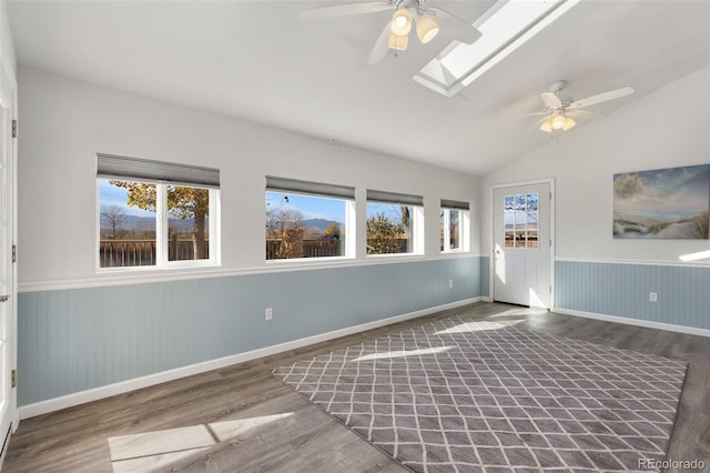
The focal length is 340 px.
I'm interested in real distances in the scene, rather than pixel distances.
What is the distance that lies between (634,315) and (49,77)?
6542 millimetres

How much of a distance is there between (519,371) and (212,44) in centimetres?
351

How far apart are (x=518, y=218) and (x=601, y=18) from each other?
3242 millimetres

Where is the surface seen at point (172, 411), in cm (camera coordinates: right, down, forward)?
(-126, 121, 238)

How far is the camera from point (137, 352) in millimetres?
2697

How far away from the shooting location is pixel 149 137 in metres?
2.76

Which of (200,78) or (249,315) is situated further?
(249,315)

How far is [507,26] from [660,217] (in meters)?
3.29

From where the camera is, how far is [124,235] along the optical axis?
9.11 feet

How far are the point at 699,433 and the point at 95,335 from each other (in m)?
4.04

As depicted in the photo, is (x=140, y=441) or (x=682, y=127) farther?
(x=682, y=127)

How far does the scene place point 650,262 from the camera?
442 centimetres

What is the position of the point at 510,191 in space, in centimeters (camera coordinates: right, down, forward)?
(259, -75, 573)

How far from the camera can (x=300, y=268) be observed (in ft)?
12.1

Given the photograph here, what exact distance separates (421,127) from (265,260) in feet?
7.44

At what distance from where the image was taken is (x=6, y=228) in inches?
79.2

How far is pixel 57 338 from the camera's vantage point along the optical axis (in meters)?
2.39

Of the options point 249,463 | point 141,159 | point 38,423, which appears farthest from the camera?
point 141,159

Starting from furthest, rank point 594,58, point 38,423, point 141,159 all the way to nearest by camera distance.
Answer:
1. point 594,58
2. point 141,159
3. point 38,423

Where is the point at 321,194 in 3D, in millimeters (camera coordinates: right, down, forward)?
(-382, -469, 3889)

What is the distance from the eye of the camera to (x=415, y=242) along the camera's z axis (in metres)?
5.16

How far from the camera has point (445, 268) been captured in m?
5.43
